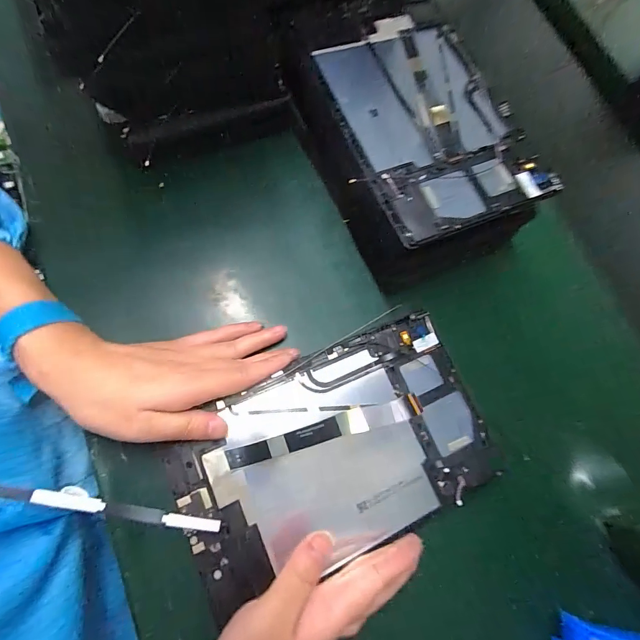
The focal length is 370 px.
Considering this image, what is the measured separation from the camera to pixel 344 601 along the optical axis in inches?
8.50

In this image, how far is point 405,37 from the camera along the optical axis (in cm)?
34.1

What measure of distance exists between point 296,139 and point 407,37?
13.4 centimetres

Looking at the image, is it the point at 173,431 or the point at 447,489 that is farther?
the point at 447,489

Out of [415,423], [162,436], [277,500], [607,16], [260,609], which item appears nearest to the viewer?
[260,609]

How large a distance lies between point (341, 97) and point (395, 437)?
0.282m

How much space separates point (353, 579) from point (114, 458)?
18.5cm

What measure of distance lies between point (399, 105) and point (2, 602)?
16.55 inches

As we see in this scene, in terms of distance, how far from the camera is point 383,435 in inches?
11.62

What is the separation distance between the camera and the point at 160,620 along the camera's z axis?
0.246m

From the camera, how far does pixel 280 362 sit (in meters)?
0.286

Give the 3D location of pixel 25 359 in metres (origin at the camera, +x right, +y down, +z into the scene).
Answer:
(-0.183, 0.024, 0.232)

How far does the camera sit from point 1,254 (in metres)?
0.262

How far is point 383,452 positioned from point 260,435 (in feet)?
0.317

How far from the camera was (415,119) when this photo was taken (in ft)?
1.023

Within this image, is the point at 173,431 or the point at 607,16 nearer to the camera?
the point at 173,431

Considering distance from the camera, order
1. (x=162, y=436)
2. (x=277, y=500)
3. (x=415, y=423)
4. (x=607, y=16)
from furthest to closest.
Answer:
(x=607, y=16) → (x=415, y=423) → (x=277, y=500) → (x=162, y=436)

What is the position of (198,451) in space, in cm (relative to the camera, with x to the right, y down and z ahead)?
(-8.7, 9.4, 26.6)

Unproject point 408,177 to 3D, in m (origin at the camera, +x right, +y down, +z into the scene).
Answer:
(0.069, -0.111, 0.289)

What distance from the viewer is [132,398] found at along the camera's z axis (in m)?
0.231

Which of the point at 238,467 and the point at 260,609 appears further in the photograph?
the point at 238,467

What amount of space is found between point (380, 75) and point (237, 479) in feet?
1.161

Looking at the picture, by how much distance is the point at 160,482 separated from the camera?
0.275m
